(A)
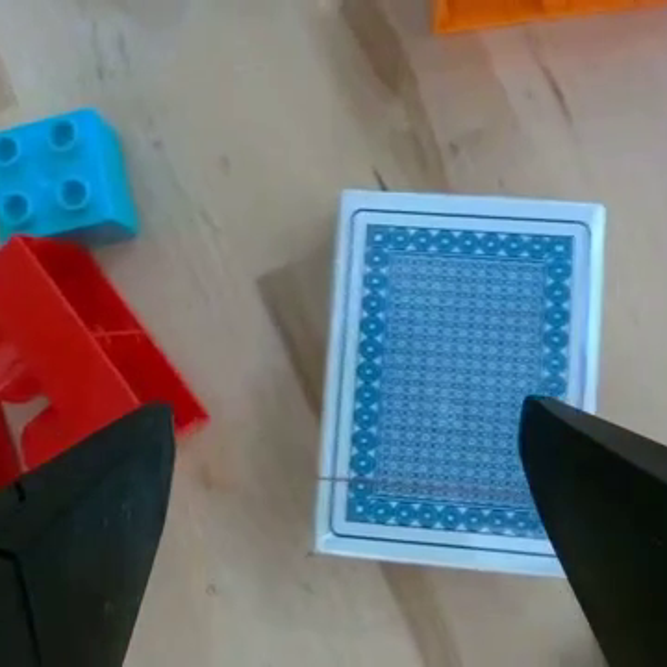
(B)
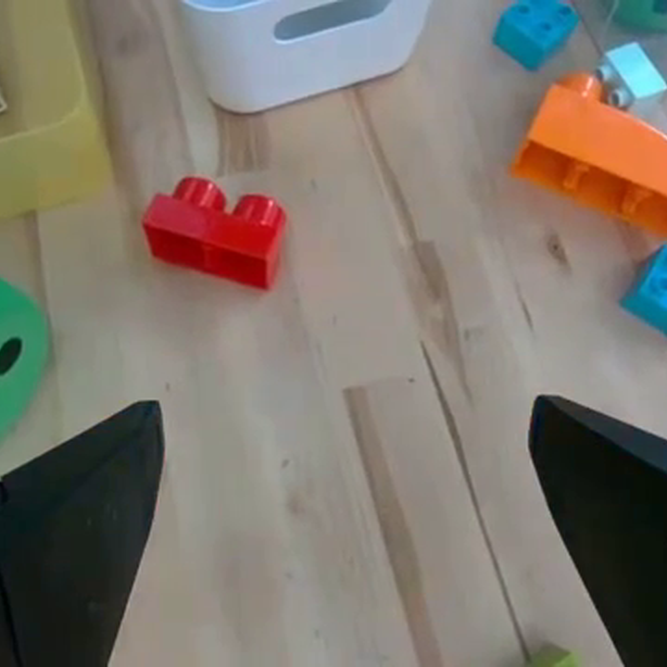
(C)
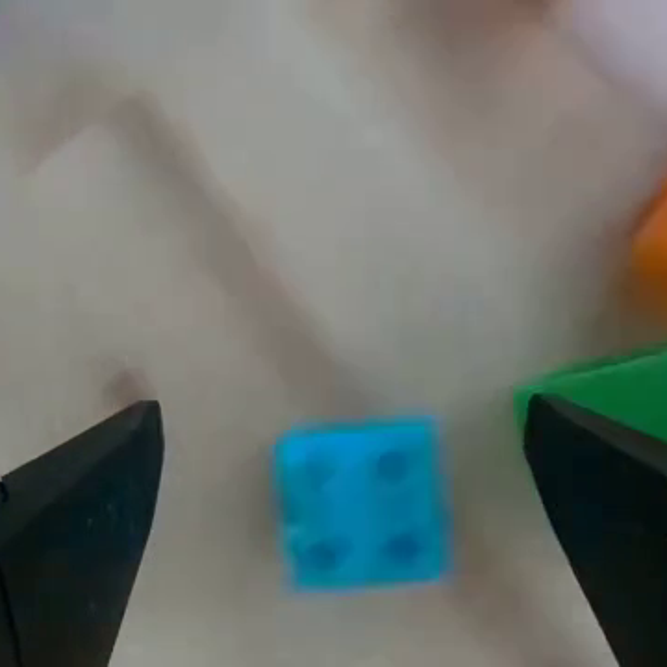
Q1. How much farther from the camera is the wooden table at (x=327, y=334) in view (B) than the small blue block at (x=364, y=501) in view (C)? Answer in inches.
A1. 7.5in

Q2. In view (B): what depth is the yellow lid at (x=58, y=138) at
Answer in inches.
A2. 10.5in

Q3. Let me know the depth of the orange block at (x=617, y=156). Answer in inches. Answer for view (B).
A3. 11.5in

